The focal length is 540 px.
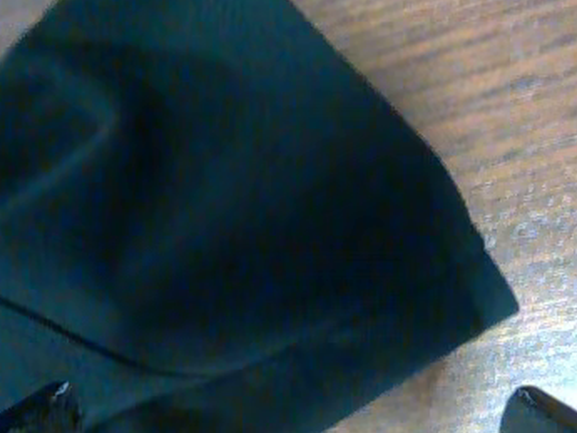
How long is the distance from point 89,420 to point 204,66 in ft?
0.30

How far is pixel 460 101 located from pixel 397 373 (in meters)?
0.06

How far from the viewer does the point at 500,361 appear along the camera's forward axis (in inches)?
4.71

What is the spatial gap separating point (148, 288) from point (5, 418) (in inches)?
2.10

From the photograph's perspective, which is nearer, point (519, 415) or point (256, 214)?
point (519, 415)

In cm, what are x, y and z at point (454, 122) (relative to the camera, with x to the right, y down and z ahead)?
(3.7, -2.1, 12.2)

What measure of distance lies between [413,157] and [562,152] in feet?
0.10

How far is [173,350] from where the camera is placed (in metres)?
0.13

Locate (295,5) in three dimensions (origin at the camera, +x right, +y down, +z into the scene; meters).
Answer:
(0.002, -0.050, 0.129)

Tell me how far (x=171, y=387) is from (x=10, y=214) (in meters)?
0.06

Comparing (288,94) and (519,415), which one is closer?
(519,415)

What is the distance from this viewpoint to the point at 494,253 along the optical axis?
121mm

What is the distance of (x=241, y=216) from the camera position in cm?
12.6

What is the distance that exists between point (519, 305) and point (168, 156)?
87 mm

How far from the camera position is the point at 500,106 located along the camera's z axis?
12.0cm

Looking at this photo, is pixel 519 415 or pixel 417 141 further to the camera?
pixel 417 141

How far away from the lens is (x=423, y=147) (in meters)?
0.12

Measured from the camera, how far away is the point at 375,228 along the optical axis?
0.12m

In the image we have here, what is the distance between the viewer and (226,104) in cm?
12.8

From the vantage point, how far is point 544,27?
11.8 cm

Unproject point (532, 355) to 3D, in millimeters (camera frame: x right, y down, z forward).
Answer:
(53, 30, 118)
